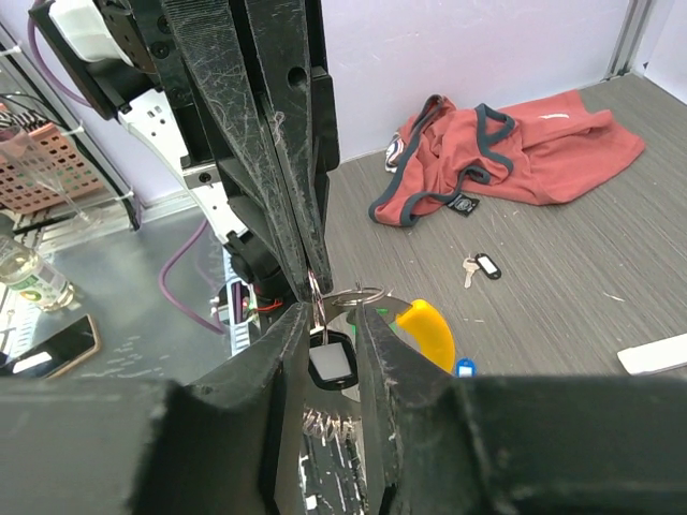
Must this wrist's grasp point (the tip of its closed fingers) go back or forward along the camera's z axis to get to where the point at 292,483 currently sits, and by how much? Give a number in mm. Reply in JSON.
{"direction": "back", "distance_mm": 52}

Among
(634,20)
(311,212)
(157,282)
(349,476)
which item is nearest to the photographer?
(311,212)

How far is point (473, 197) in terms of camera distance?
2.247ft

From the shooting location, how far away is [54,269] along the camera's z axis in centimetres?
69.4

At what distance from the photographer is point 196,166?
20.9 cm

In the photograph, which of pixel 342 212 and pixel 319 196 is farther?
pixel 342 212

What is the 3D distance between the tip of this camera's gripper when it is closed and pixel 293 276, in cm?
2.1

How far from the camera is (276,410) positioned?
73 millimetres

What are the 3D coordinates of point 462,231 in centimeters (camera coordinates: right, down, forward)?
(19.2, -4.8, 65.1)

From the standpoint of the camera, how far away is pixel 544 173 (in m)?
0.670

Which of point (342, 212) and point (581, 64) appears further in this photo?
point (581, 64)

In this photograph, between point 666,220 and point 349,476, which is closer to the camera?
point 349,476

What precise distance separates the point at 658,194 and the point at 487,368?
38.8cm

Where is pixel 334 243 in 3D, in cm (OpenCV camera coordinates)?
(-0.5, -3.2, 68.9)

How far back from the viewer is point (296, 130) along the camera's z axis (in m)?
0.158

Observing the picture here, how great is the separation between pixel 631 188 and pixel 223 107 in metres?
0.692

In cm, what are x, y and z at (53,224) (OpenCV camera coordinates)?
(-59.2, -7.8, 86.9)

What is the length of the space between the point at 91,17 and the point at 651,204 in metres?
0.728

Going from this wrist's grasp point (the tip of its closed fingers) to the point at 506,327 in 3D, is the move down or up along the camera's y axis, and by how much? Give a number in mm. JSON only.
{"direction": "down", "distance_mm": 67}

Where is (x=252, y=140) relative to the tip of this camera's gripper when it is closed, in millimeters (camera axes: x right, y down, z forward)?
(-29, -63, 6)

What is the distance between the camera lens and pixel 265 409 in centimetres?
6.3

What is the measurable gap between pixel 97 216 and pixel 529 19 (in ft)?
2.963

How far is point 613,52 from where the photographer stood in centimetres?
82.6

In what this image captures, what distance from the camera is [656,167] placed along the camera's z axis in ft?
2.136

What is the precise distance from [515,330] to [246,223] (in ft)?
1.464

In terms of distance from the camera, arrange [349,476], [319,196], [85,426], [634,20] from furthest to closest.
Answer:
[634,20], [349,476], [319,196], [85,426]

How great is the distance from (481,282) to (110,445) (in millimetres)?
600
